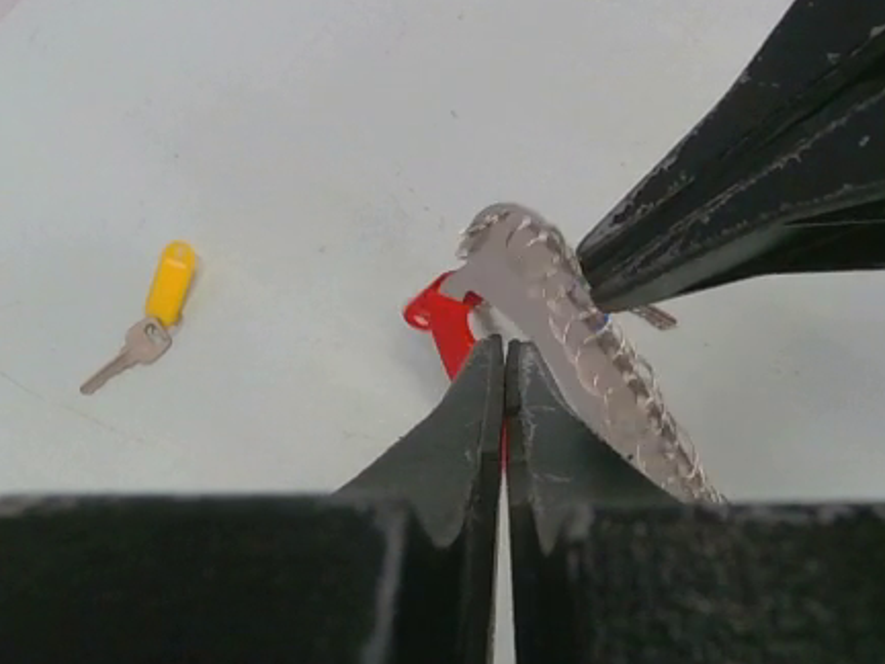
Along the gripper's pointing direction, the yellow key lies ahead of the fingertips by 7 inches.
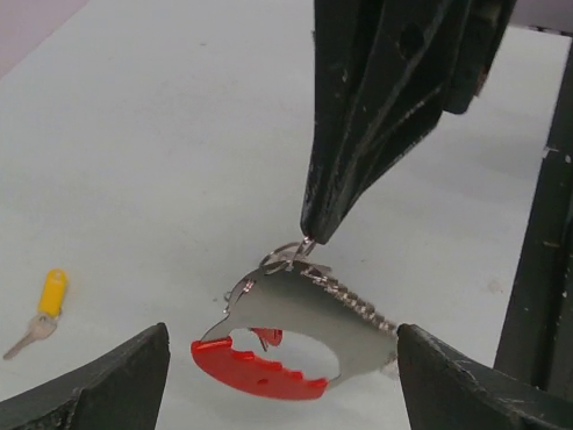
Along the gripper's pointing direction, the yellow-capped key at 56,281 lies ahead of the fingertips by 8 inches.
